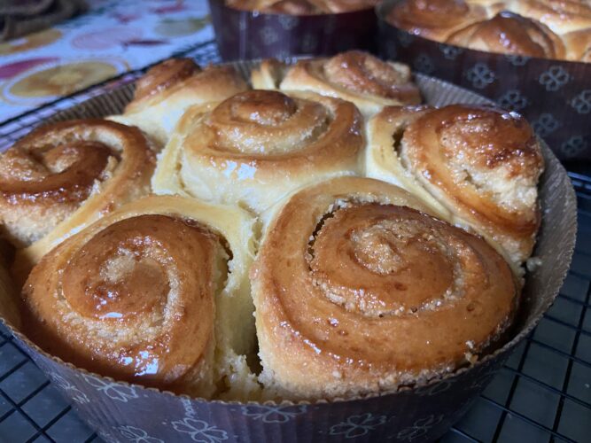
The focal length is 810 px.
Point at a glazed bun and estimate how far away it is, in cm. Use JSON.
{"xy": [370, 291], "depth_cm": 27.3}
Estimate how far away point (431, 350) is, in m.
0.27
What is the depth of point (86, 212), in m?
0.33
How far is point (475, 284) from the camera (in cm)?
28.2
